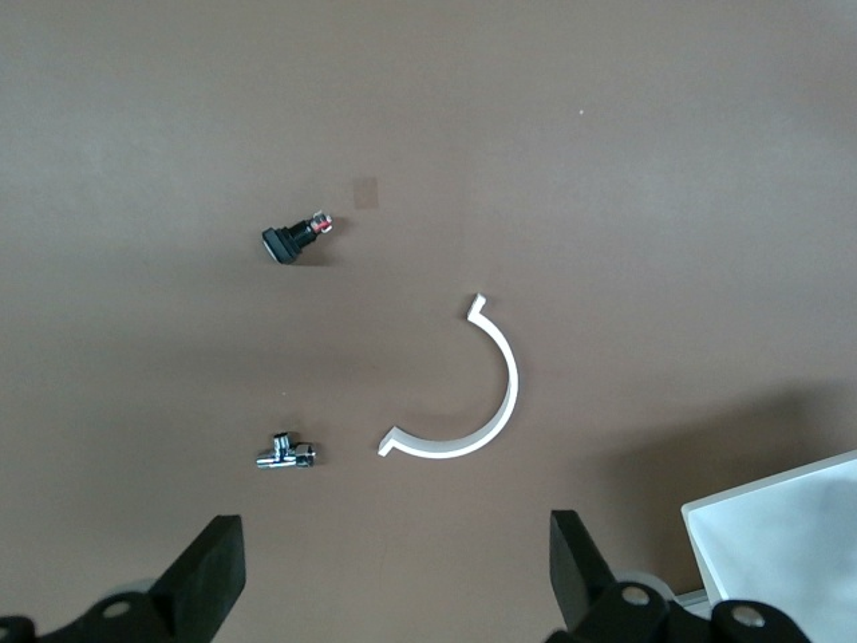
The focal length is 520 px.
How far is it from the fingertips to the chrome fitting seen at (284, 453)? (in cm) 41.7cm
